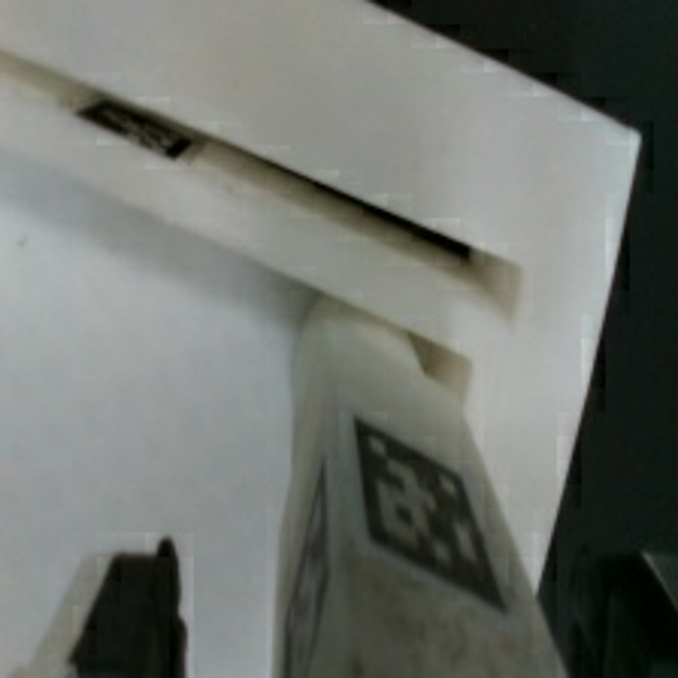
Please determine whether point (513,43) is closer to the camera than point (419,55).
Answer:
No
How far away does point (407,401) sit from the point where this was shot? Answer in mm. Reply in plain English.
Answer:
Around 79 mm.
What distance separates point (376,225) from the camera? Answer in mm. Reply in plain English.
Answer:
99 mm from the camera.
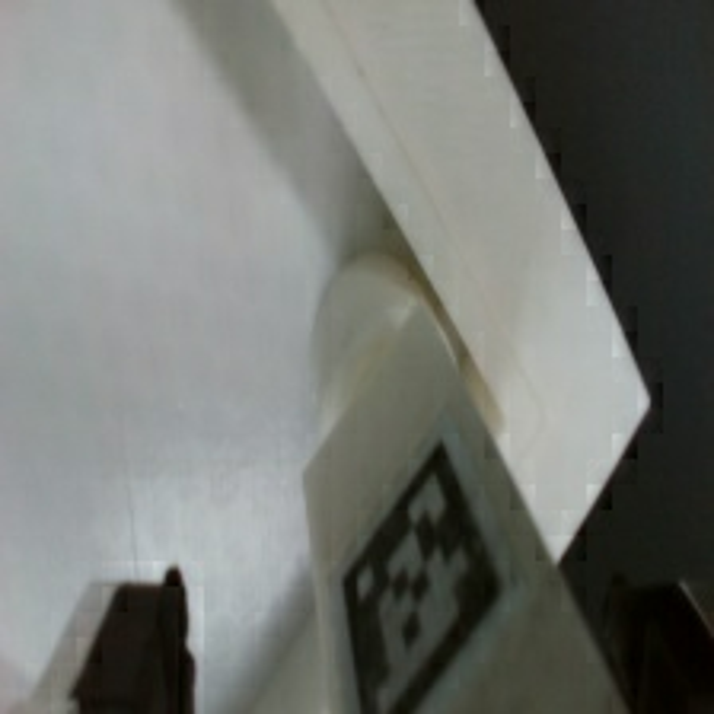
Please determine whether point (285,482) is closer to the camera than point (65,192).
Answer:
No
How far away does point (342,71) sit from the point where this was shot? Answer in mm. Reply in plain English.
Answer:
Around 94 mm.
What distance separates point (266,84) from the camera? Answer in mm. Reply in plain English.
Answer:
117 mm from the camera.
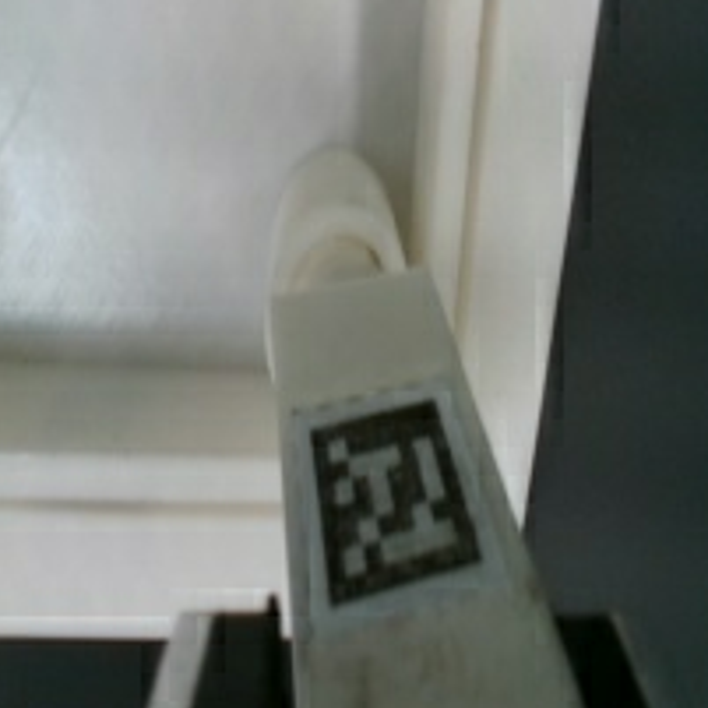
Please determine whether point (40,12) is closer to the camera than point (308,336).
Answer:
No
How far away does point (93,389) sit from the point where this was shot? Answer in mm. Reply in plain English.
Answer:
Around 139 mm.
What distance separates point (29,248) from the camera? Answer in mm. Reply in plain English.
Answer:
138 mm from the camera.
